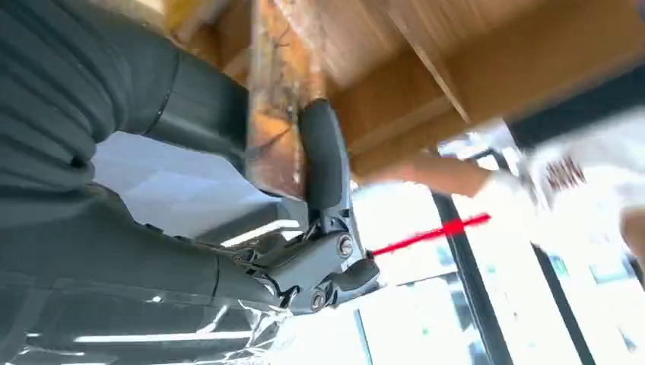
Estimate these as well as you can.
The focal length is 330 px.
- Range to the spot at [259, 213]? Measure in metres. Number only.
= 3.6
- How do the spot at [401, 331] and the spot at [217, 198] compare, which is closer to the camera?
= spot at [217, 198]
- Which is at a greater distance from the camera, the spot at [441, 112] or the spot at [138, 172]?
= spot at [138, 172]
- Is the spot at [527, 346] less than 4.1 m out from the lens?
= yes
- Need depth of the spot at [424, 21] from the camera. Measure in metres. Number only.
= 0.2
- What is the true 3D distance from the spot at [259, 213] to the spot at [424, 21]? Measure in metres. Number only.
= 3.5
